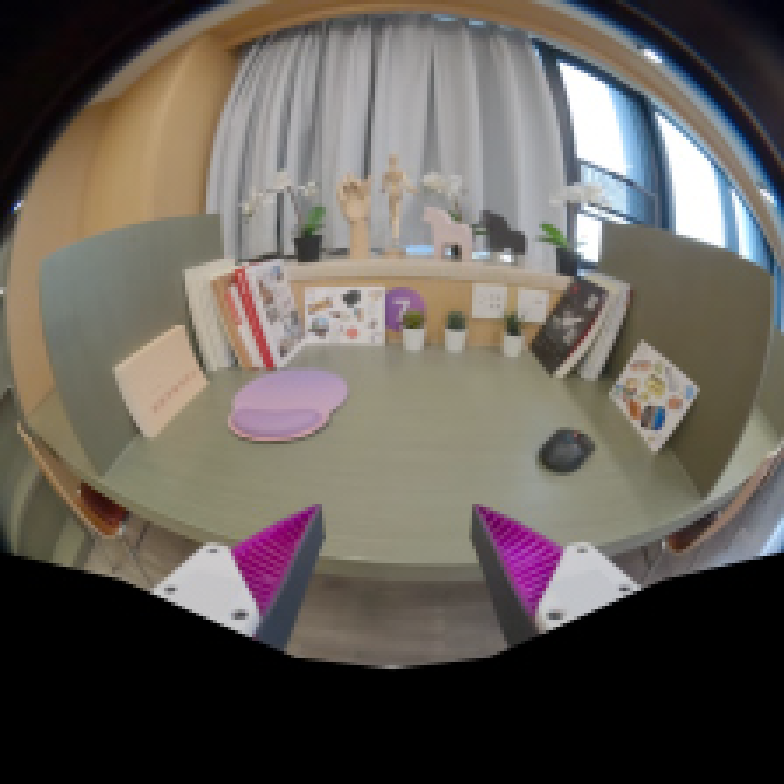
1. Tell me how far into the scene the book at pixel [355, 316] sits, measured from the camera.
About 76.9 cm.
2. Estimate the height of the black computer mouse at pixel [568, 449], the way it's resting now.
About 3.7 cm.
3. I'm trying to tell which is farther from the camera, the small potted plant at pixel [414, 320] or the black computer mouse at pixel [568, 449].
The small potted plant.
